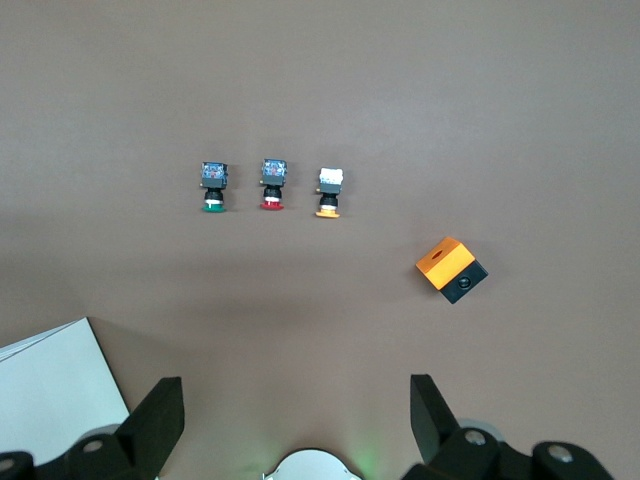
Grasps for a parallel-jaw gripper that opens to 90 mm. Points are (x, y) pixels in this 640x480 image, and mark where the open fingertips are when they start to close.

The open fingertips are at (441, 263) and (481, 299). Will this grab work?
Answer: No

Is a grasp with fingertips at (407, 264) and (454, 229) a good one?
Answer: No

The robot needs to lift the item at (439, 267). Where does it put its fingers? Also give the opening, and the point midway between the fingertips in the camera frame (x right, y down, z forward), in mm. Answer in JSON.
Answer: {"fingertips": [[429, 288], [473, 250]], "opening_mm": 90, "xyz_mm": [201, 44, 604]}

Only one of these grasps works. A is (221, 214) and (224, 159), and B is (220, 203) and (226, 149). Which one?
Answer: A

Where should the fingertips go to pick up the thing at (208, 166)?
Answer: [[196, 183], [239, 187]]

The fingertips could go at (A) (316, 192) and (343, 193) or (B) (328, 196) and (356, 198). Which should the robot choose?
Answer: A

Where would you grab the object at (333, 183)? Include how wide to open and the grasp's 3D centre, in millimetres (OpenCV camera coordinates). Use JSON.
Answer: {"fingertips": [[313, 191], [345, 193]], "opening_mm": 52, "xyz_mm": [12, -79, 631]}

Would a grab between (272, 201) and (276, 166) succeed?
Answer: No

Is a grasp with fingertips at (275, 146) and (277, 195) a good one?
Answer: No

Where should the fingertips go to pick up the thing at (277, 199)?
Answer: [[257, 181], [291, 186]]

